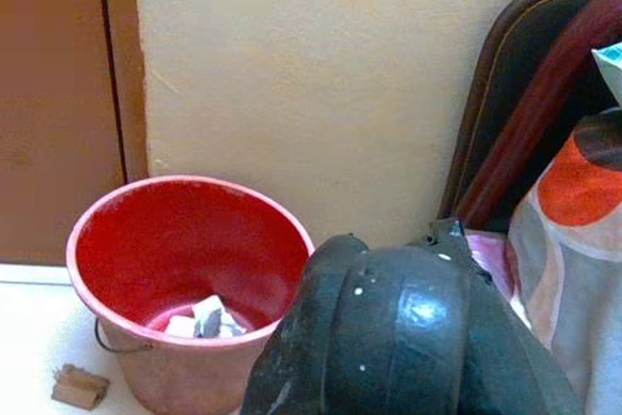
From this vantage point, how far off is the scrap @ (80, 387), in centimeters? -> 71.9 centimeters
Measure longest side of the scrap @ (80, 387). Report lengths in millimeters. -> 76 millimeters
